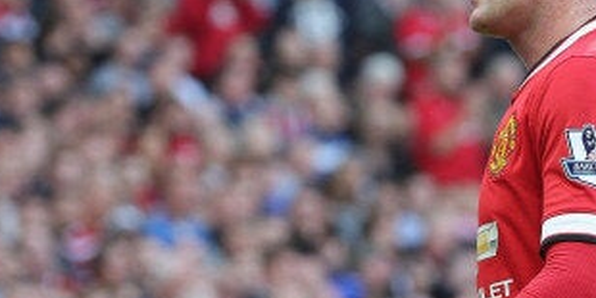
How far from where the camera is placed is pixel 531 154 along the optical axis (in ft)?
27.2

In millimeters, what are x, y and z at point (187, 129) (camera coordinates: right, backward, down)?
(-631, -24004, -110)

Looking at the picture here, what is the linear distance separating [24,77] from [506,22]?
14691 millimetres

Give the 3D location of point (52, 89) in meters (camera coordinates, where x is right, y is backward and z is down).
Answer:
(-1.37, -23.49, -0.33)

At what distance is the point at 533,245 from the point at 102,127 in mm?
15282

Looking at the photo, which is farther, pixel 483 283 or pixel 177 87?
pixel 177 87

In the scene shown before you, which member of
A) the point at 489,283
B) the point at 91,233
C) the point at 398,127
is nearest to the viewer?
the point at 489,283

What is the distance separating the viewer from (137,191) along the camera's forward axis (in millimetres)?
22622

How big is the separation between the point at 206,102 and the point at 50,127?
2.37m

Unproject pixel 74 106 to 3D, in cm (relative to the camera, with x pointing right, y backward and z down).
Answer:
(-125, -2344, -24)

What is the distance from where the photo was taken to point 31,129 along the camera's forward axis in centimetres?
2222

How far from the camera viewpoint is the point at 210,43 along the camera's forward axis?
87.5ft

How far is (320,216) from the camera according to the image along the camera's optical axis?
2329 centimetres

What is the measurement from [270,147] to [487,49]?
440 centimetres

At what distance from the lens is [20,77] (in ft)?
76.0

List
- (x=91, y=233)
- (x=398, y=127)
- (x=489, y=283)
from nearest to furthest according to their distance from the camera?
(x=489, y=283) → (x=91, y=233) → (x=398, y=127)

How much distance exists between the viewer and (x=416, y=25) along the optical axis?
1095 inches

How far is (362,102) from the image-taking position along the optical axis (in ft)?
86.5

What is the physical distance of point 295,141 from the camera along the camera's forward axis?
982 inches

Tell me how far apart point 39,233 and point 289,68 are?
5.57 m

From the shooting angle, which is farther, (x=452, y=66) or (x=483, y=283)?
(x=452, y=66)

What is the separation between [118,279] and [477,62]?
7831 millimetres
